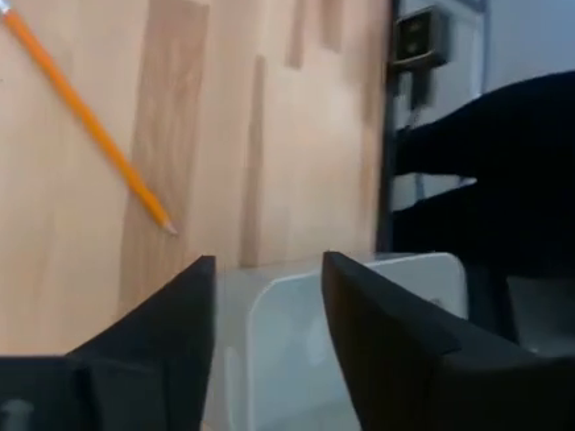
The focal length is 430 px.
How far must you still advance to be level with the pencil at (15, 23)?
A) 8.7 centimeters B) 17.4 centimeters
B
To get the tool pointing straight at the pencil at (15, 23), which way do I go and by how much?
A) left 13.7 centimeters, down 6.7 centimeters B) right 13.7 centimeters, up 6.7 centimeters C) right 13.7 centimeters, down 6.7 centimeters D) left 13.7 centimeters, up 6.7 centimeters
D
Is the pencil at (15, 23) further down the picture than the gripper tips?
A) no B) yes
A
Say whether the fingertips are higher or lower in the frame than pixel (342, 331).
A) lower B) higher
B
